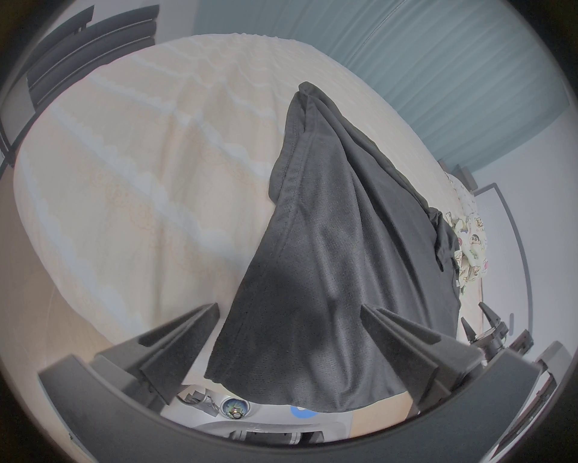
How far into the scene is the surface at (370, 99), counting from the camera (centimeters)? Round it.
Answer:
Roughly 50 centimeters from the viewpoint.
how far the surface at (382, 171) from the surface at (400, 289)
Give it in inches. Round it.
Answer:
About 7 inches.
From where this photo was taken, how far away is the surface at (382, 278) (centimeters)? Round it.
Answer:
Depth: 15 centimeters.
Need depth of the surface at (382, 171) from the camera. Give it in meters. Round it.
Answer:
Roughly 0.23 meters from the viewpoint.
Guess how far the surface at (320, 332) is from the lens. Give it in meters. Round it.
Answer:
The surface at (320, 332) sits about 0.10 meters away.
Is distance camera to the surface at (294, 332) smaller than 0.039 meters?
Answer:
no
